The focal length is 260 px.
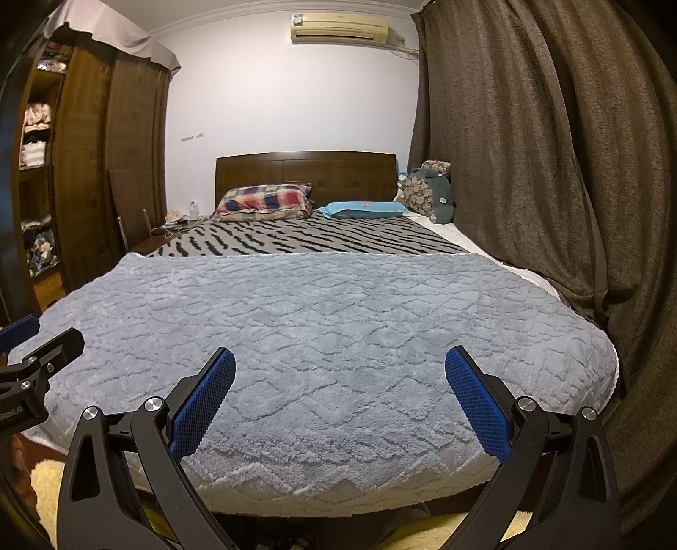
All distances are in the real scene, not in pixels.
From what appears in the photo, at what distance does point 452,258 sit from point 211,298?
780 millimetres

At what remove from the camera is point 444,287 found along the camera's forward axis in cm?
63.0

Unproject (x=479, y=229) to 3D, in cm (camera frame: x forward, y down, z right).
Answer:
(112.1, -23.5, 69.1)

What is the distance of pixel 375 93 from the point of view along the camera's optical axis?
1748 millimetres

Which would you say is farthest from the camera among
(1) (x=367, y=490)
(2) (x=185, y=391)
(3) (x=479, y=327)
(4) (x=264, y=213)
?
(4) (x=264, y=213)

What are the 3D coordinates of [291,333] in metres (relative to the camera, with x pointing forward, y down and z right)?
(0.440, 0.095, -0.079)

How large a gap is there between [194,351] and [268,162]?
1.822m

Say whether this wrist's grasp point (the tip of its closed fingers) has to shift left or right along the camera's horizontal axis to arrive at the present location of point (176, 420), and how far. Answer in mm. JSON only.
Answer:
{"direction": "left", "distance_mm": 51}

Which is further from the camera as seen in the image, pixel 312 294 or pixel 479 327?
pixel 312 294

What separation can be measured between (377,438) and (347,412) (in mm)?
48

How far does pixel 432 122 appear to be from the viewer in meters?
1.693

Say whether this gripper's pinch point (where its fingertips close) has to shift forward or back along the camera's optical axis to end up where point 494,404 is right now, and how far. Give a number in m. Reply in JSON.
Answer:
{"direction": "back", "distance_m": 0.061}

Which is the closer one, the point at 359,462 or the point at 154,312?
the point at 359,462

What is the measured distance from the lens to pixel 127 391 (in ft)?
0.863

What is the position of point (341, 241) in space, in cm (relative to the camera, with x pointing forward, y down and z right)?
(109.7, -15.4, 1.8)

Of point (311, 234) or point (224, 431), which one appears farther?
point (311, 234)

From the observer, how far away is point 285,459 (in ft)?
0.769

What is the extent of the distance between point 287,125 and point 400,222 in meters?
1.206

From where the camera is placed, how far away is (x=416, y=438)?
0.825 feet

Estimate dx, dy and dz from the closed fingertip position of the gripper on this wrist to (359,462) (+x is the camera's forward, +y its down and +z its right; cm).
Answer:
(10.8, 16.8, 2.3)

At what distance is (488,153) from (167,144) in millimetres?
2408

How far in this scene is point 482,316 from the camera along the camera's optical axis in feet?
1.600

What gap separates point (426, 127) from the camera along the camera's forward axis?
1.782 m

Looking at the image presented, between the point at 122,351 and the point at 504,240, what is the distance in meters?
1.281

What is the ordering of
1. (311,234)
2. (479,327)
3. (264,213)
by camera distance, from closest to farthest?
1. (479,327)
2. (311,234)
3. (264,213)

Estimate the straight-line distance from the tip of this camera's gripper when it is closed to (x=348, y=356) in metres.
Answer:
0.258

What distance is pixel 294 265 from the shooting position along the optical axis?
76.5 cm
